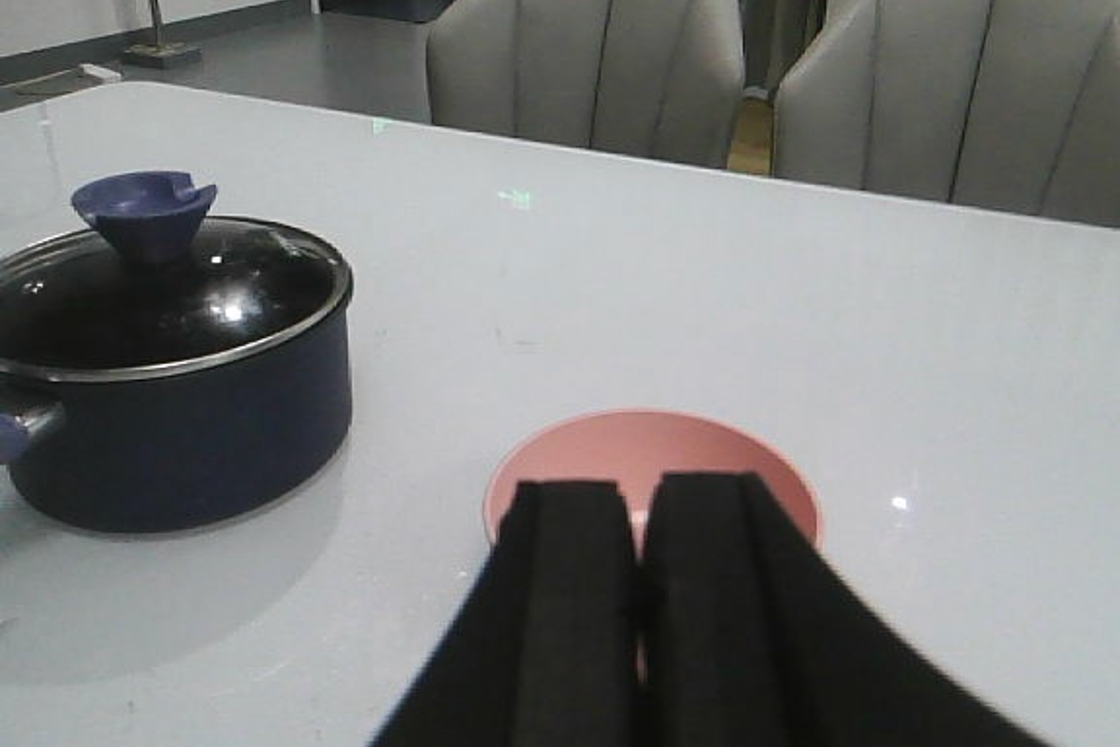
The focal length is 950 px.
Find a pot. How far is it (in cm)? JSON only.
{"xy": [175, 358], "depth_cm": 40.2}
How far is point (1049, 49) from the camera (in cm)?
111.1
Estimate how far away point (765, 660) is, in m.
0.081
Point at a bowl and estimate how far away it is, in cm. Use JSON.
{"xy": [625, 446], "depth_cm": 43.4}
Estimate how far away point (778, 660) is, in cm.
8.0
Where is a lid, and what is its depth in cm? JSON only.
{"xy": [88, 314], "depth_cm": 43.1}
